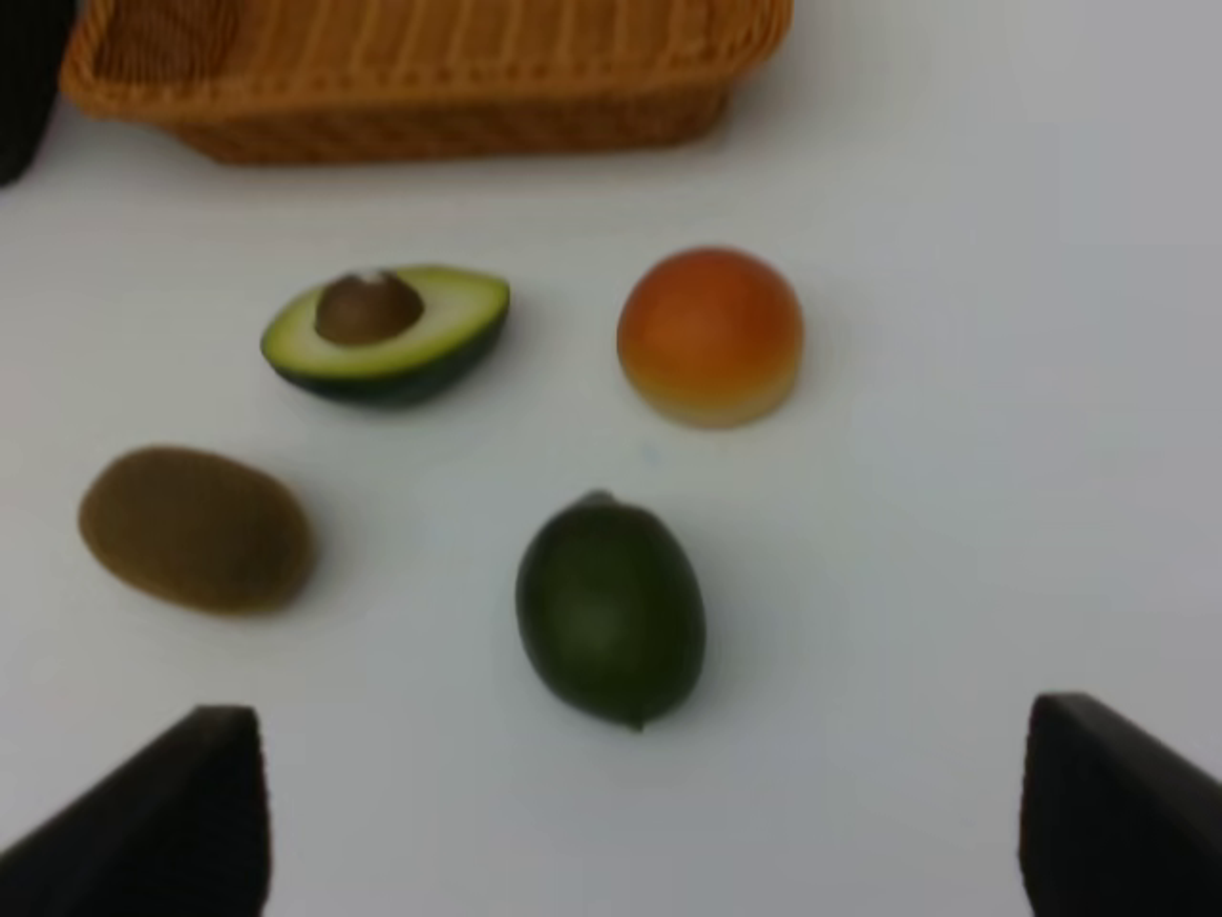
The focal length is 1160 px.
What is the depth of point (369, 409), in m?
0.441
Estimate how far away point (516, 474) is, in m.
0.419
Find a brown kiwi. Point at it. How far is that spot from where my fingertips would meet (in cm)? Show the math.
Where the fingertips would meet: pixel (639, 750), depth ≈ 12.0 cm
Brown kiwi: pixel (193, 526), depth ≈ 36.9 cm
Ahead = object depth − fingertip depth = 36.9 − 12.0 = 24.9 cm
Right of the fingertips ≈ -13.5 cm
Down from the fingertips ≈ -0.9 cm
Total distance = √(ahead² + right² + down²) = √(24.9² + (-13.5)² + (-0.9)²) = 28.3 cm
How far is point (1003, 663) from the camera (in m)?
0.366
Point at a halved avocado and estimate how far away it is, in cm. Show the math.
Pixel: (434, 316)
Edge pixels: (266, 334), (499, 334)
Span in the image = 499 − 266 = 233 px
Real span ≈ 8.2 cm
Depth = focal length × real span ÷ span in the image = 1160 × 8.2 ÷ 233 = 40.8 cm
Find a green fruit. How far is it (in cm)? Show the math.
Pixel: (608, 591)
Edge pixels: (555, 518), (667, 709)
Span in the image = √((667 − 555)² + (709 − 518)²) = 221 px
Real span ≈ 6.5 cm
Depth = focal length × real span ÷ span in the image = 1160 × 6.5 ÷ 221 = 34.1 cm
